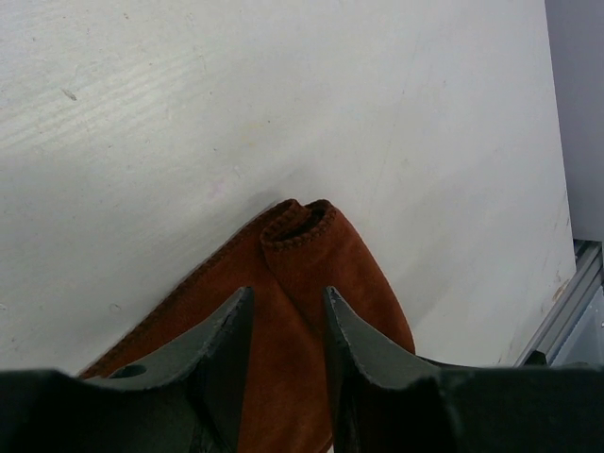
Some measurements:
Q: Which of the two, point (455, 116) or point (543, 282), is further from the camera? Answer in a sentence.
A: Between point (455, 116) and point (543, 282), the greater distance from the camera belongs to point (543, 282).
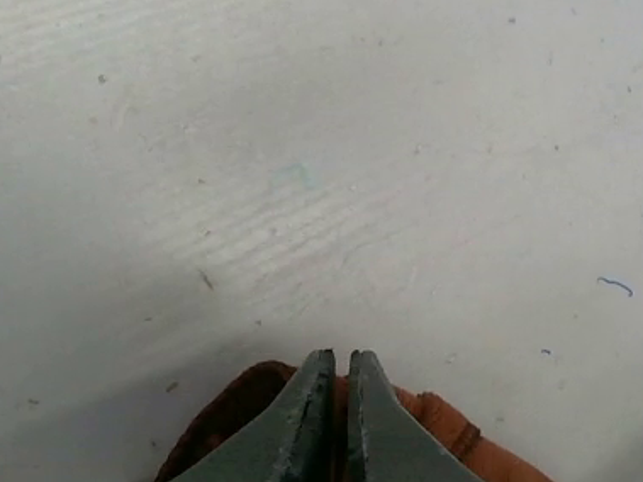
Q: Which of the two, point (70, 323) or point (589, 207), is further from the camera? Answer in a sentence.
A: Between point (70, 323) and point (589, 207), the greater distance from the camera belongs to point (589, 207).
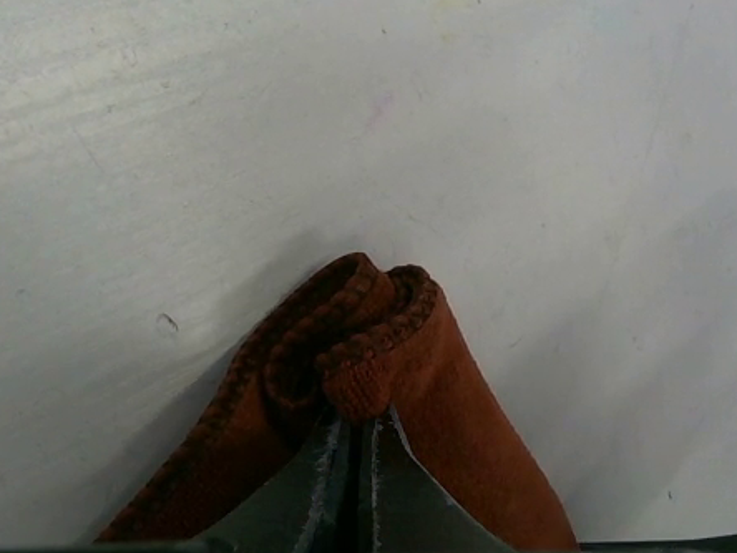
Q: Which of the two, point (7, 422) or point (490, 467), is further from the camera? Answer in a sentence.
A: Between point (7, 422) and point (490, 467), the greater distance from the camera belongs to point (490, 467).
